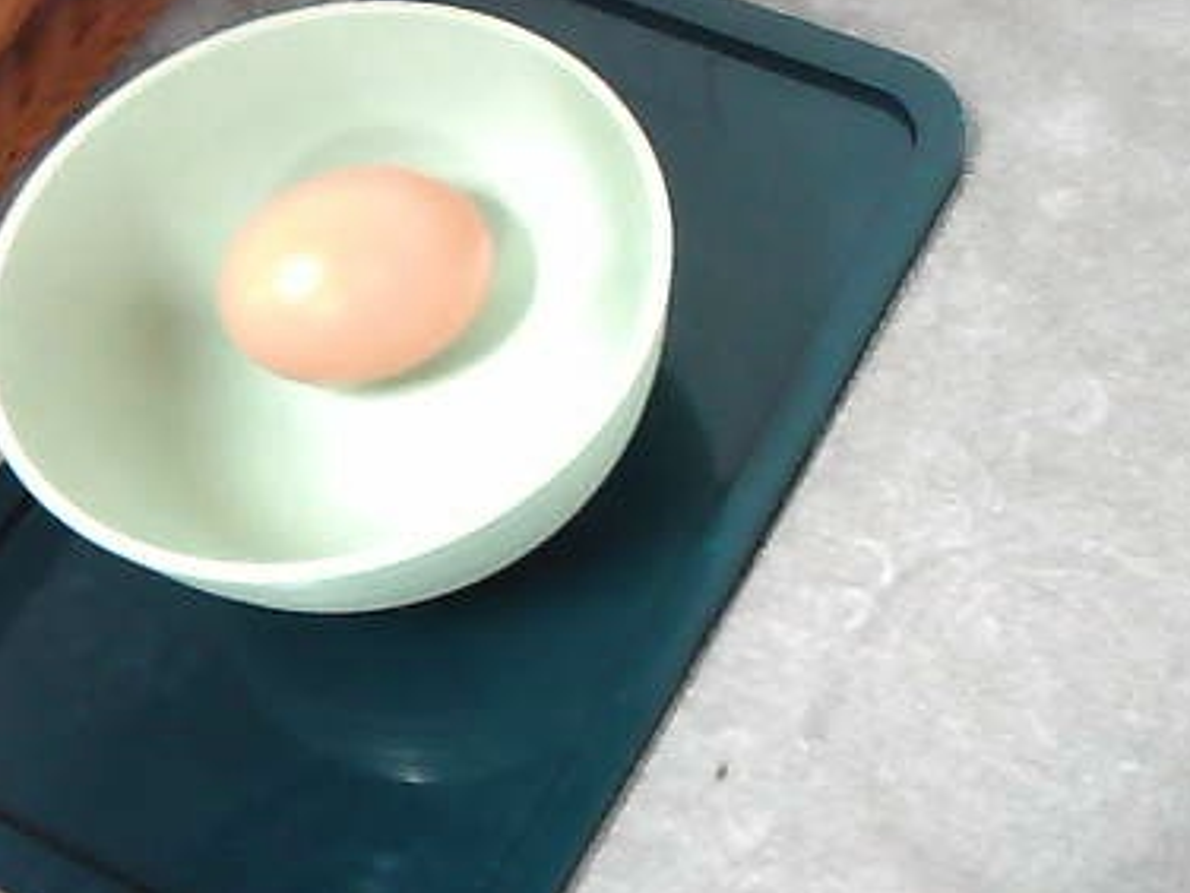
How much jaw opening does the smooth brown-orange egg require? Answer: I'd say 58 millimetres.
